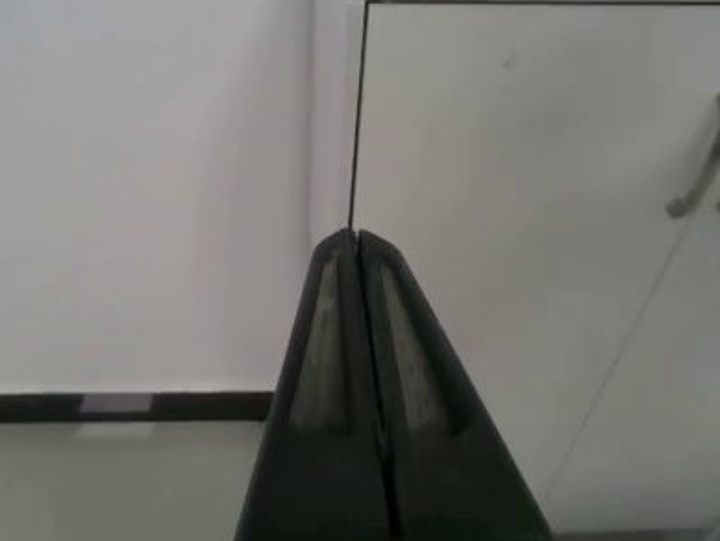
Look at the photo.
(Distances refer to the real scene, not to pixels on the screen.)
### How far is point (108, 447) away from point (245, 458)?
Around 12.6 centimeters.

### Tell me how much more distant point (245, 458) is than point (76, 100).
Around 8.1 centimeters.

### Give me the depth of point (108, 447).
Around 52.8 centimeters.

